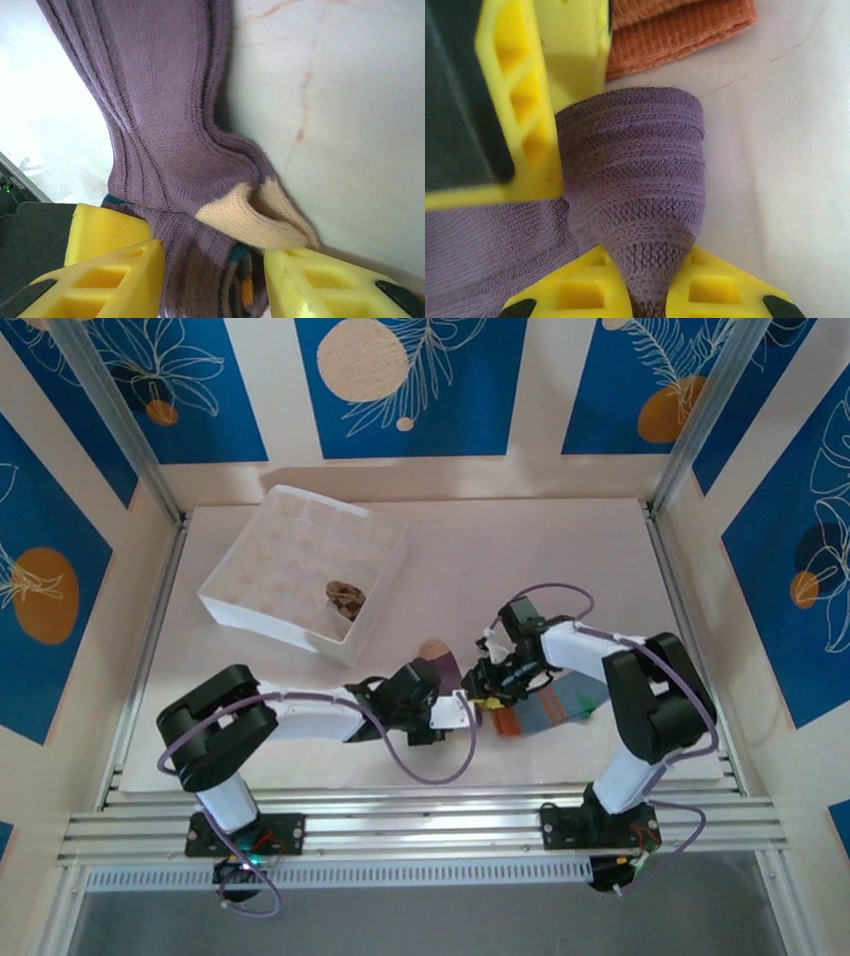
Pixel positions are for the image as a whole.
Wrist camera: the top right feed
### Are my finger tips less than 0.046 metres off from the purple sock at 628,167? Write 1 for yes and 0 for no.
1

